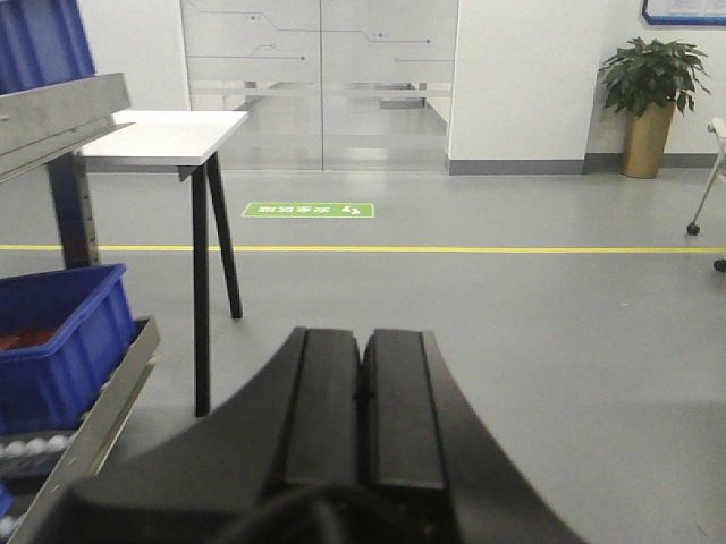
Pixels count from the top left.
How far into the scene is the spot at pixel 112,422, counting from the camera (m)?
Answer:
Roughly 1.186 m.
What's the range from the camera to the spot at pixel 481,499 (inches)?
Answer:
2.8 in or so.
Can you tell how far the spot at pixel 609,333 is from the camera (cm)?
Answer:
Looks like 202.2 cm.
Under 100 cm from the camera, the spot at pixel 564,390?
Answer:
no
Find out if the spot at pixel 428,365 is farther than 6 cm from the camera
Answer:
yes
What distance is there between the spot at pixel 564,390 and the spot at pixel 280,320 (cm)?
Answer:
Roughly 97.2 cm in a straight line.
